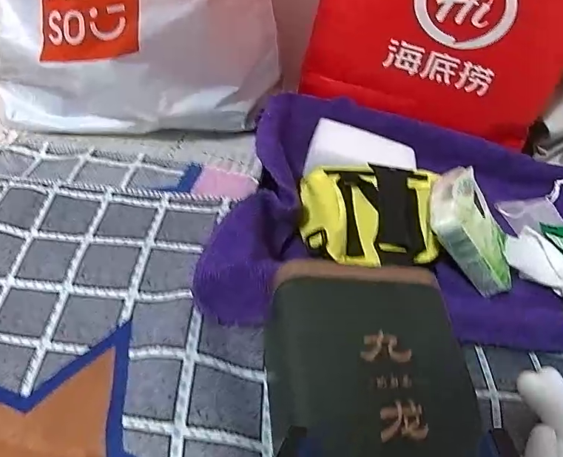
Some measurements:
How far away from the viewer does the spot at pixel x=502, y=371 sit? 24.2 centimeters
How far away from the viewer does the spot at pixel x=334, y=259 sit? 26.5 centimeters
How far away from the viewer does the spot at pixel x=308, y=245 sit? 28.1 centimeters
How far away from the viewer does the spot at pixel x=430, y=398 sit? 15.4 centimeters
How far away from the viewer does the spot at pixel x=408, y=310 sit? 18.8 centimeters
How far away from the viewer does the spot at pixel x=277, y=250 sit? 27.4 centimeters
